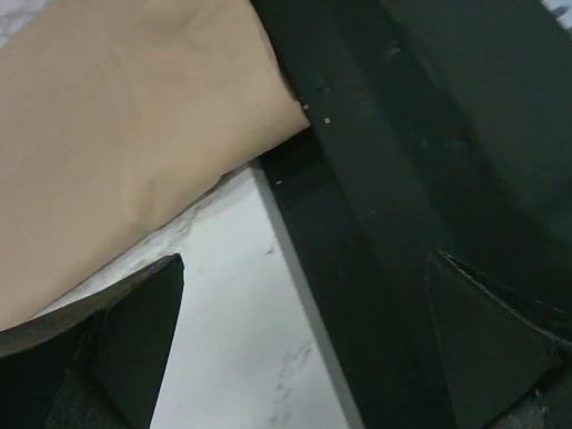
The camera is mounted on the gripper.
The camera depth at the spot at pixel (501, 95) is 0.18 m.
When the spot at pixel (57, 83) and the spot at pixel (564, 141) are compared by camera distance, the farther is the spot at pixel (57, 83).
The distance between the lens and the spot at pixel (286, 402) is 0.19 m.
Comparing the spot at pixel (230, 392) and the spot at pixel (541, 280), the more distant object is the spot at pixel (230, 392).
The picture puts the spot at pixel (520, 1) at a depth of 0.18 m.
distance from the spot at pixel (520, 1) to the spot at pixel (57, 83) is roughly 0.30 m
The estimated distance from the spot at pixel (286, 402) to the spot at pixel (501, 95) is 0.16 m.
